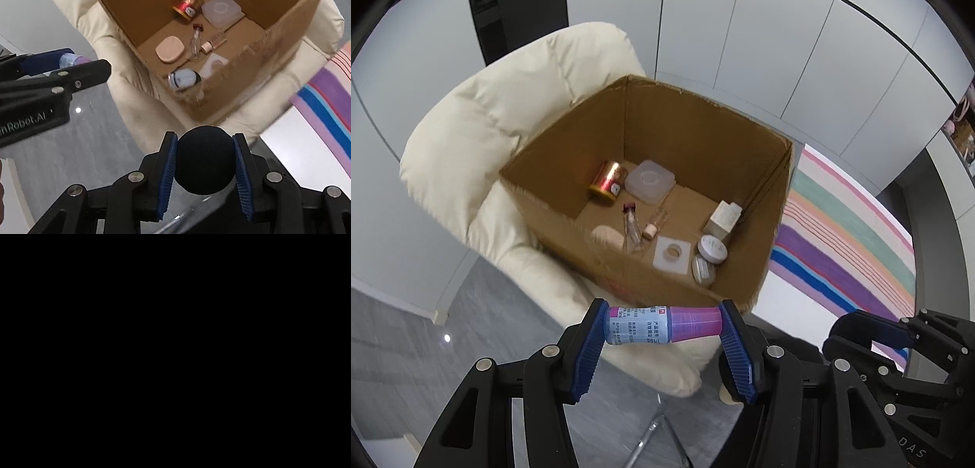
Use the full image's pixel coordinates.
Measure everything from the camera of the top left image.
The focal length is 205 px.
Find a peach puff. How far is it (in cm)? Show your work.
Position in the image: (170, 48)
Endpoints: (159, 58), (181, 41)
Size in pixels = sqrt((181 - 159)**2 + (58 - 41)**2) = 28 px
Actual size ~ 6.8 cm
Distance = focal length * actual size / size in pixels = 205 * 6.8 / 28 = 49.8 cm
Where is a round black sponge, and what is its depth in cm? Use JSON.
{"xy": [205, 159], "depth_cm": 11.2}
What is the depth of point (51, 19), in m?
0.735
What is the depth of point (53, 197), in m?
0.830
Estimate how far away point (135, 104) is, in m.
0.347
